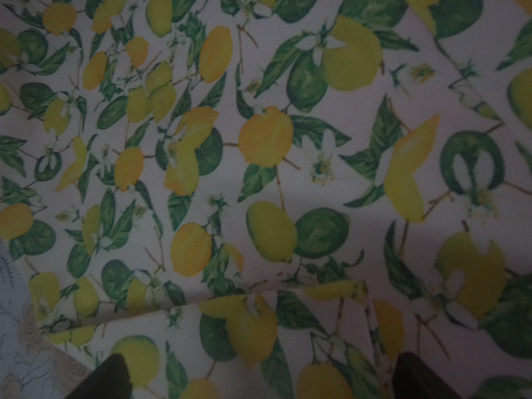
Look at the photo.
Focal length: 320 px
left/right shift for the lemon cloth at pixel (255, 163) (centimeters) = 0.4 to the left
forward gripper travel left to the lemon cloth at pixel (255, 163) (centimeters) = 6.4
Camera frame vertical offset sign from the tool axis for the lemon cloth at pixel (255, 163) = up
